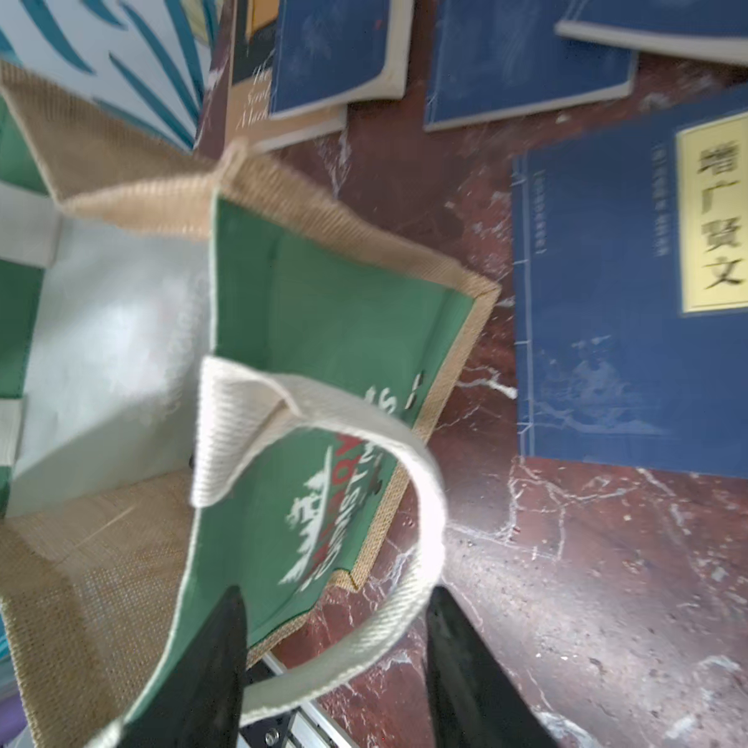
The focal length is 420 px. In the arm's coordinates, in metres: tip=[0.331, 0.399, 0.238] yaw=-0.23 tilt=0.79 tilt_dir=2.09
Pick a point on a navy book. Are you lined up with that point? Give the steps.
Navy book: at (664, 310)
Spot straight below the gripper: (525, 476)
Offset right in the picture: about 0.076 m
Offset up in the picture: about 0.092 m
Picture right, in the arm's axes = (cos(yaw), sin(yaw)) = (cos(-0.23), sin(-0.23)) = (0.974, -0.228)
Picture up, in the arm's axes = (-sin(yaw), cos(yaw)) = (0.228, 0.974)
Move = offset right * picture right + offset up * picture up = 0.076 * (0.974, -0.228) + 0.092 * (0.228, 0.974) = (0.095, 0.072) m
Goal = tip + move = (0.331, 0.399) + (0.095, 0.072) = (0.426, 0.471) m
Distance to move = sqrt(0.095^2 + 0.072^2) = 0.119 m
Lined up (within 0.02 m)? 0.119 >= 0.02, so no
